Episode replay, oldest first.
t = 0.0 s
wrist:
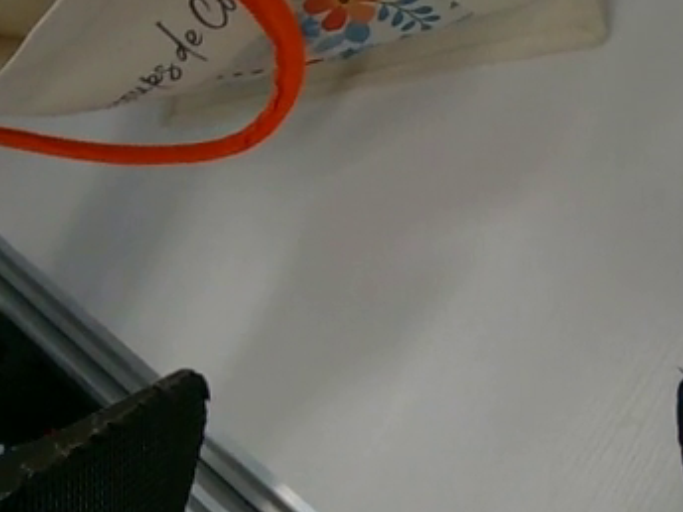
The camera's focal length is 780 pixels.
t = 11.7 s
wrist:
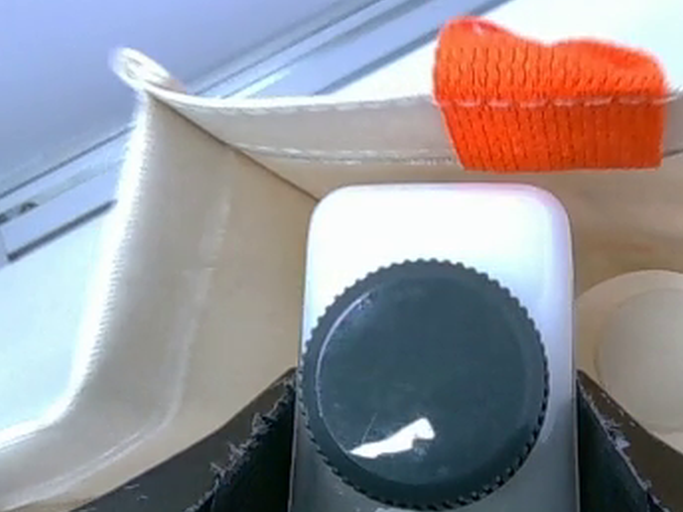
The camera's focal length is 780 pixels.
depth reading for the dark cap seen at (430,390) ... 3.9 inches.
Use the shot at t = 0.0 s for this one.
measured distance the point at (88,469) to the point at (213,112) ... 20.1 inches.
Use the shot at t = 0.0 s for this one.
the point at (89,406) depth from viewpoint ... 24.5 inches.
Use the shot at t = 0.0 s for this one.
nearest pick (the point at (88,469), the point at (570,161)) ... The point at (88,469).
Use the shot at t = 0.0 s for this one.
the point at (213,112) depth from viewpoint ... 23.5 inches.
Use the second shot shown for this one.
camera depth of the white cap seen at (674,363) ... 7.9 inches.
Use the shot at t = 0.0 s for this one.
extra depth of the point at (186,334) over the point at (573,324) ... 6.0 inches.
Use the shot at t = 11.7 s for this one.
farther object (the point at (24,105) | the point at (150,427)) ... The point at (24,105).
